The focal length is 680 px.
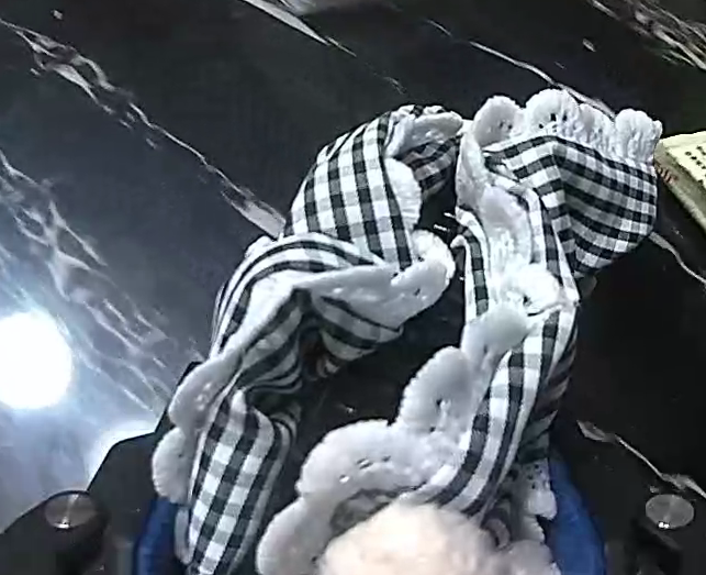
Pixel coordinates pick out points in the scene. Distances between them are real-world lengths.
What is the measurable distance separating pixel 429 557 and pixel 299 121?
121 mm

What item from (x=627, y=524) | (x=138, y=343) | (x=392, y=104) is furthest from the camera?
(x=392, y=104)

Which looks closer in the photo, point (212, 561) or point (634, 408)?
point (212, 561)

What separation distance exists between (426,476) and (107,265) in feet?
0.296

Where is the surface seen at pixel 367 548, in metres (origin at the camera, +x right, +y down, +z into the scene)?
(0.002, 0.030, 0.074)

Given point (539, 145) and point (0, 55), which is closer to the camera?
point (539, 145)

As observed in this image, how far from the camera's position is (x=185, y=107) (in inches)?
6.52

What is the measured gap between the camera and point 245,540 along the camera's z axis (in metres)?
0.089

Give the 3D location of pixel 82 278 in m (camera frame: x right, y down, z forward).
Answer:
(-0.060, -0.001, 0.141)

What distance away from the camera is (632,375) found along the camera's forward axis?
139 millimetres

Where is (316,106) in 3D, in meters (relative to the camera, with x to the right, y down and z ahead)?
(-0.009, -0.046, 0.169)

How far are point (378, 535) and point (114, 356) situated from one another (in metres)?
0.079

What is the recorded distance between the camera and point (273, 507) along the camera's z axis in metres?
0.091

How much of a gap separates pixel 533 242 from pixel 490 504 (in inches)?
1.54

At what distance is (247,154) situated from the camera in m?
0.160

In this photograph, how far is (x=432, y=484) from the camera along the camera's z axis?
85mm

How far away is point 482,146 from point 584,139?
0.067 feet

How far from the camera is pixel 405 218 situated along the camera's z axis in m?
0.097

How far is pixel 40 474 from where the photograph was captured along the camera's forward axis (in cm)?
12.0

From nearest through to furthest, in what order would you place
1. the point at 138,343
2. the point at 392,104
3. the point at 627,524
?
the point at 627,524
the point at 138,343
the point at 392,104

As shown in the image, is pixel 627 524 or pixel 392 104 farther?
pixel 392 104

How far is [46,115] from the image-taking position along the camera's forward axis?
0.530ft

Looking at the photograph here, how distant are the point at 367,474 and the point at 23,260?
0.100 m
